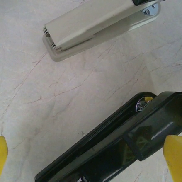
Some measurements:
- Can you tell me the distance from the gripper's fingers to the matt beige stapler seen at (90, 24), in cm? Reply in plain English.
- From the end effector fingertips to the matt beige stapler seen at (90, 24) it is 10.1 cm.
